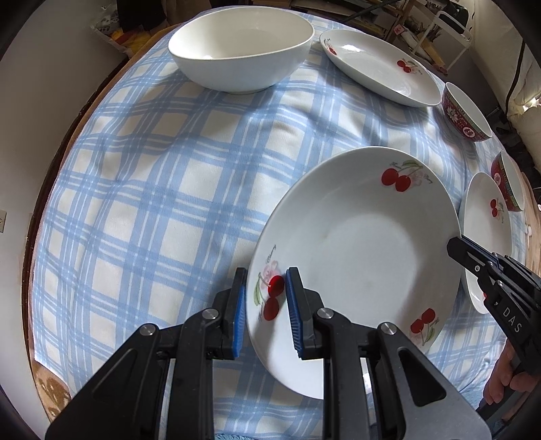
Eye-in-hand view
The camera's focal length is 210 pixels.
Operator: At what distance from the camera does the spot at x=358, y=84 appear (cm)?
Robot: Roughly 19.4 centimeters.
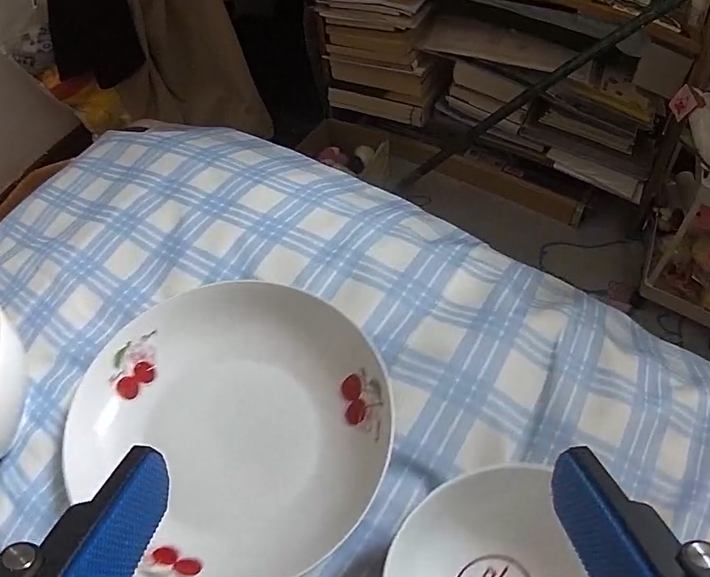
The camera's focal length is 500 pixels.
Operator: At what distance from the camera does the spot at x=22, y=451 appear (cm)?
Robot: Roughly 25.6 centimeters.
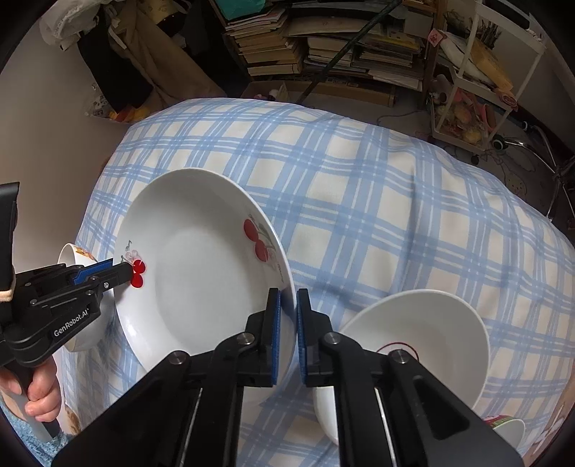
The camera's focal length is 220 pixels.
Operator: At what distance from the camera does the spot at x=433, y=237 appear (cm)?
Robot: Roughly 14.6 centimeters.
